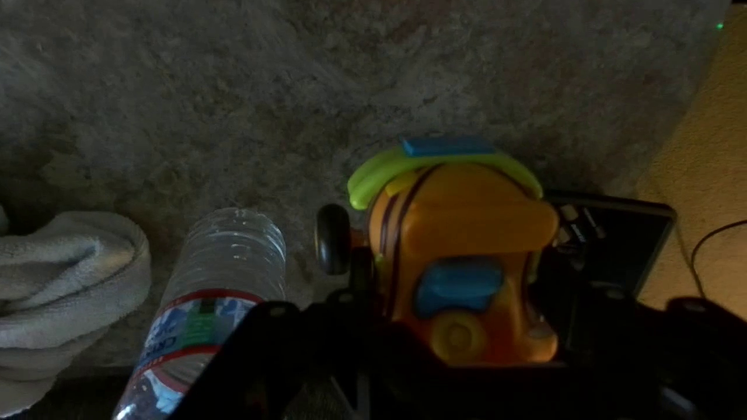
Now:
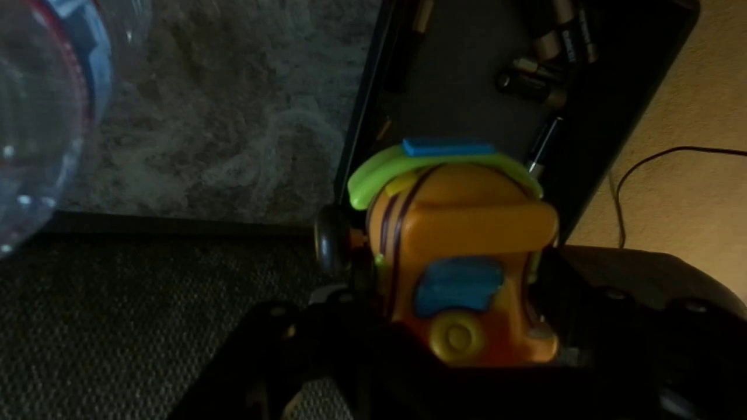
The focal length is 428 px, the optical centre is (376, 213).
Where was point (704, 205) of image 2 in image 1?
out of view
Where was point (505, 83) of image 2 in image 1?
hidden
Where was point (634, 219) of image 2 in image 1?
[715, 286]
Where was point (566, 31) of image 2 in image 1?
[574, 225]
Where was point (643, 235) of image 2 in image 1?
[730, 301]
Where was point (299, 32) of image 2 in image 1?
hidden
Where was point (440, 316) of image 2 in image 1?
moved
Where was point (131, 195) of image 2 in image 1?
hidden
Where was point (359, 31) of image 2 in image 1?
hidden
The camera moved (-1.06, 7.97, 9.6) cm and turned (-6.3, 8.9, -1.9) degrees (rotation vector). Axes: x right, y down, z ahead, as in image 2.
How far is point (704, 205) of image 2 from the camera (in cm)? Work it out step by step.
In image 1: out of view, so can't triangulate
Estimated depth ≈ 144.2 cm
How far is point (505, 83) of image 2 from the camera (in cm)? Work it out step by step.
In image 1: hidden, so can't triangulate
Estimated depth ≈ 25.4 cm
